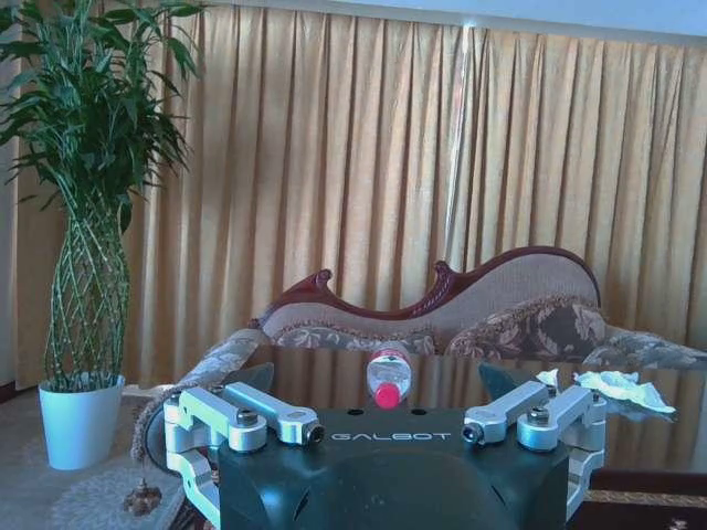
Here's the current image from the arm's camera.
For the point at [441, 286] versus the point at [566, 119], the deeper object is the point at [566, 119].
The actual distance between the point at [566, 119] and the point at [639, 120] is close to 46 cm.
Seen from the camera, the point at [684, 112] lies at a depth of 268 cm.
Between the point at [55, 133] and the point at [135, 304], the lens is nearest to the point at [55, 133].
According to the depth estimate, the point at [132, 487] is 167 cm from the camera.
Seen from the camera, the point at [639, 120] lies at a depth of 267 cm.
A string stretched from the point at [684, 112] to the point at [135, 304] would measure 353 cm.
